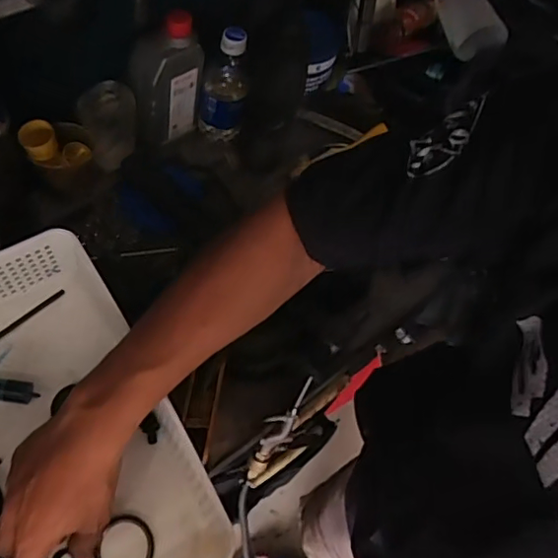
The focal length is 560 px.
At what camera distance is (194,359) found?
433mm

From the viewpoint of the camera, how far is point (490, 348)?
36.1 cm

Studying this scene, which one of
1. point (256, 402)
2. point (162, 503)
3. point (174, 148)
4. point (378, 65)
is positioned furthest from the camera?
point (378, 65)

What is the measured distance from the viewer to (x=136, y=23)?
0.57 metres

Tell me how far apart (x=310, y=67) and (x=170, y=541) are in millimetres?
589

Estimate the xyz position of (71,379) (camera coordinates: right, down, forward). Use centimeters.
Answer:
(-20.5, 9.8, 53.4)

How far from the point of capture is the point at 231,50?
630 mm

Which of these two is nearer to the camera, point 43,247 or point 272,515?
point 43,247

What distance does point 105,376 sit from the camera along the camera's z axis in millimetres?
414

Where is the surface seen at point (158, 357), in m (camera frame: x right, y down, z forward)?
(-0.093, 0.059, 0.418)

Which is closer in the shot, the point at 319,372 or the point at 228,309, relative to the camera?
the point at 228,309

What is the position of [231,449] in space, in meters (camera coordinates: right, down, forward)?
(-0.049, 0.164, 0.554)

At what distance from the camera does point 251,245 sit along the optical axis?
42.0cm

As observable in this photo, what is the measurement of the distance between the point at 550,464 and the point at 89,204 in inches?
21.60

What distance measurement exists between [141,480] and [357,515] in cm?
21.8

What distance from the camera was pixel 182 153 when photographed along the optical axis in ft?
2.34

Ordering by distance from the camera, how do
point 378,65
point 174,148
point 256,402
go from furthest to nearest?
1. point 378,65
2. point 174,148
3. point 256,402

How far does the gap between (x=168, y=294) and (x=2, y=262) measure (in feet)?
0.63

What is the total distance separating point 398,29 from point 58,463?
70.6cm

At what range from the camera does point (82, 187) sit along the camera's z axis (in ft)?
2.19

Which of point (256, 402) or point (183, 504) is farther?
point (256, 402)

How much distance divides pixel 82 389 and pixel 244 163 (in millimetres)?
415

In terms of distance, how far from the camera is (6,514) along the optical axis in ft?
1.35
